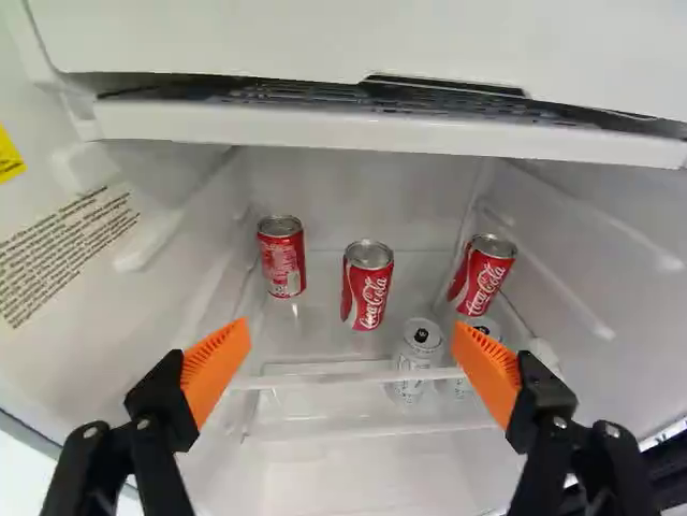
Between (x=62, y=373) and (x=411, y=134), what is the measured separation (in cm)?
20.5

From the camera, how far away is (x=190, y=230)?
0.733 feet

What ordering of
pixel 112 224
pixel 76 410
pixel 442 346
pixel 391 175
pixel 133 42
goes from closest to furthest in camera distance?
pixel 133 42
pixel 76 410
pixel 112 224
pixel 442 346
pixel 391 175

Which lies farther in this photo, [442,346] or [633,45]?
[442,346]

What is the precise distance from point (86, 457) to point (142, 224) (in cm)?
13.2

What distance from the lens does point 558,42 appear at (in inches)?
4.23

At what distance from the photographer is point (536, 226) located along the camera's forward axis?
1.079 feet

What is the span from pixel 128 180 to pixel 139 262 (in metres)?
0.050

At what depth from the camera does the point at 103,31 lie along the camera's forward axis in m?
0.091

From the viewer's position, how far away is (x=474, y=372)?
6.00 inches

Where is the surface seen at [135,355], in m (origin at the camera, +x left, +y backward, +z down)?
(0.140, -0.163, 0.056)

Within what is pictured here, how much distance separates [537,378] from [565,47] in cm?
14.8

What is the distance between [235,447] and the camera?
35.2 cm

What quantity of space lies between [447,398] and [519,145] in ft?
1.290

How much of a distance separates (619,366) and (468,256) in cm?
17.3

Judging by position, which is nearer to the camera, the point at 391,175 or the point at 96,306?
the point at 96,306

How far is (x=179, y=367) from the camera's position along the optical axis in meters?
0.121

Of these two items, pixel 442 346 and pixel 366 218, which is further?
pixel 366 218

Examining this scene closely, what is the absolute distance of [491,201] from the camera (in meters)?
0.413

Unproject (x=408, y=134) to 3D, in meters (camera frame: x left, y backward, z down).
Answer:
(-0.028, -0.132, -0.068)

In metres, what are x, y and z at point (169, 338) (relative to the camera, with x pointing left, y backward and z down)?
(0.142, -0.196, 0.054)

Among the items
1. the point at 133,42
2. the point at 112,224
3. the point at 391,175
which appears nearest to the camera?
the point at 133,42

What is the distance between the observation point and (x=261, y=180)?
0.406 m
